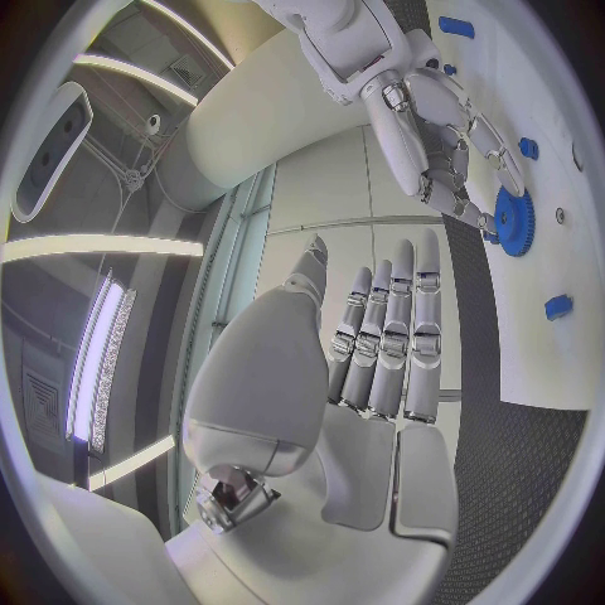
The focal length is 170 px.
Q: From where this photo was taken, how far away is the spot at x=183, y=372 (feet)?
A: 5.0 ft
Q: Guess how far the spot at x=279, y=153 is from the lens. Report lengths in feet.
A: 4.2 ft
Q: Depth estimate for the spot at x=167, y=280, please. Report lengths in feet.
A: 5.1 ft
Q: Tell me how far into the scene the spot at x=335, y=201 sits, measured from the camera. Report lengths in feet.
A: 3.9 ft
